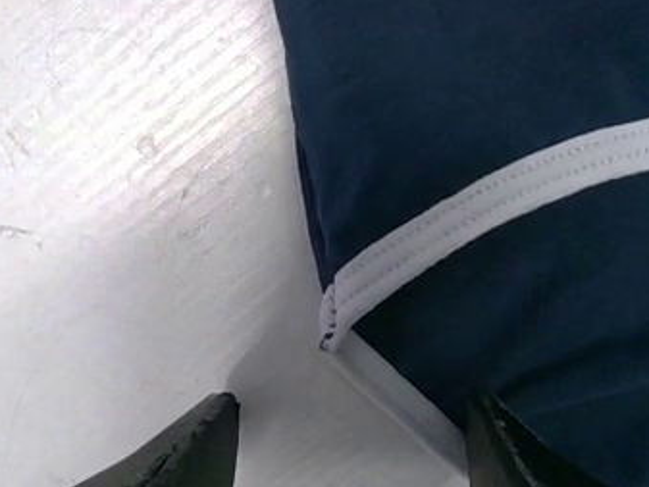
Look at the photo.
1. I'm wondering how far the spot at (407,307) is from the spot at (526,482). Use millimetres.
52 mm
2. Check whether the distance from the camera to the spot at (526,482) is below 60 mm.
No
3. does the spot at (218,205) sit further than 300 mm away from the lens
No
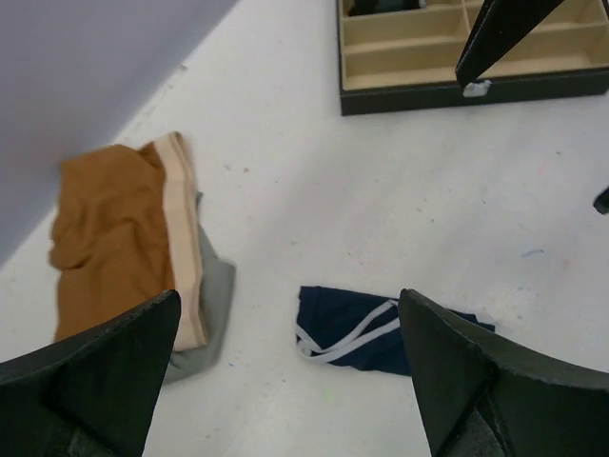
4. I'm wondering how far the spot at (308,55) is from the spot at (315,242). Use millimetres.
288 mm
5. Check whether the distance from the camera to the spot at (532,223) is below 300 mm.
No
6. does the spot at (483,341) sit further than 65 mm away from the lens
Yes
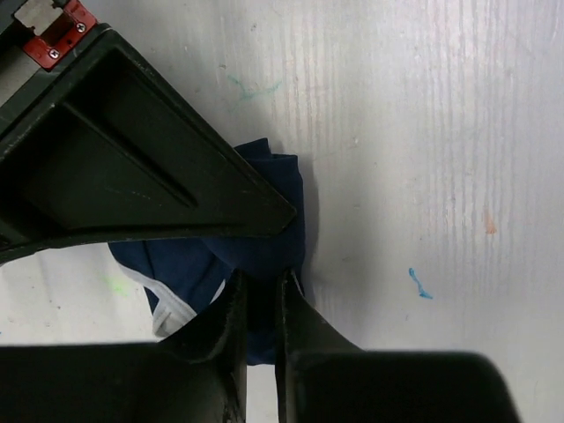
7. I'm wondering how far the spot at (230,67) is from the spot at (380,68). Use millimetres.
61 mm
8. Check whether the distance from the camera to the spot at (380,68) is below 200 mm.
Yes
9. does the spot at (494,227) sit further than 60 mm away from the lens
Yes
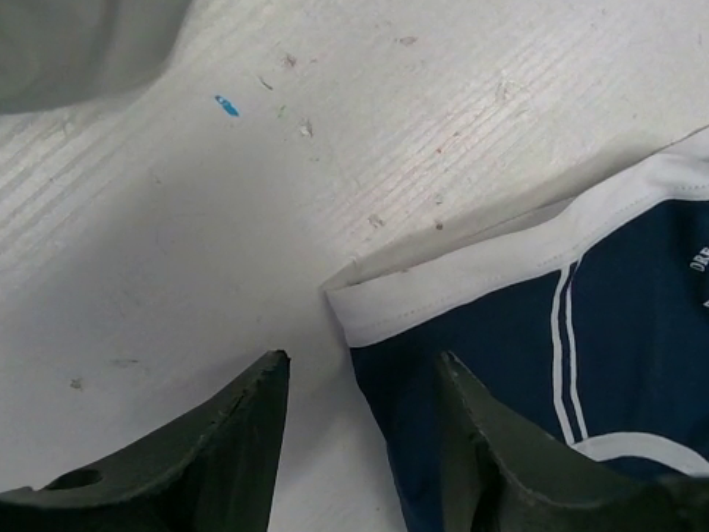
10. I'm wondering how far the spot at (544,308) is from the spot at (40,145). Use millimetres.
139 mm
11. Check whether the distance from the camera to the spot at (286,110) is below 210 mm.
Yes
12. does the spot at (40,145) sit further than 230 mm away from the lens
No
